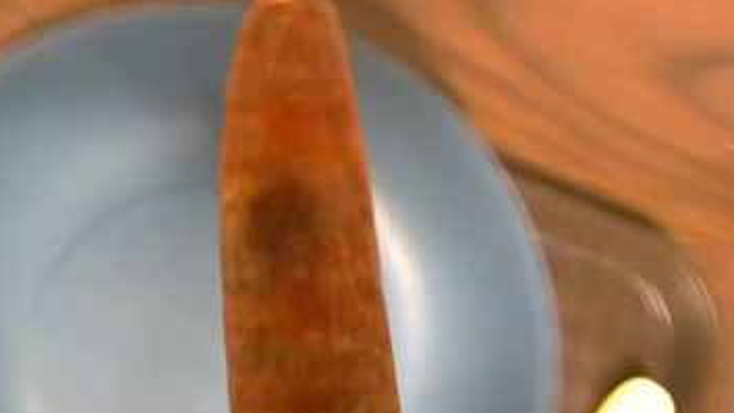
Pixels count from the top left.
the blue plate at column 63, row 335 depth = 201 mm
the point at column 654, row 113 distance from the point at column 579, row 324 = 101 mm
pixel of the tapered carrot stick = column 309, row 291
